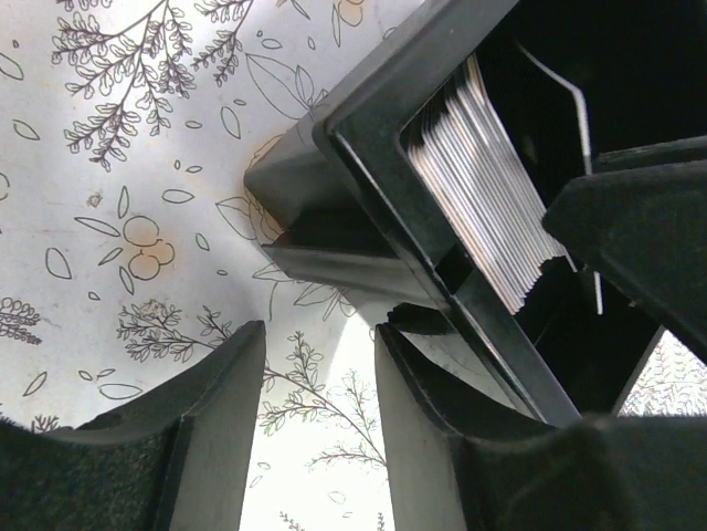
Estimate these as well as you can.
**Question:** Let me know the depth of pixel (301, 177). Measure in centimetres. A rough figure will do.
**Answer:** ~11cm.

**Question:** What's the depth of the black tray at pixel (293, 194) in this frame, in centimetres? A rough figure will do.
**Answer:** ~12cm.

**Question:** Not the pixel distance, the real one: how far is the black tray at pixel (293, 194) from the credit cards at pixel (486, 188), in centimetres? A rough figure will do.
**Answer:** ~5cm.

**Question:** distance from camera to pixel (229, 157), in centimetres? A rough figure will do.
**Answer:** ~14cm.

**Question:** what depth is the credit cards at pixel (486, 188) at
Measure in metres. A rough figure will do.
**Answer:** ~0.11m.

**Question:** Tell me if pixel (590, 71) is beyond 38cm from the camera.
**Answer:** No.

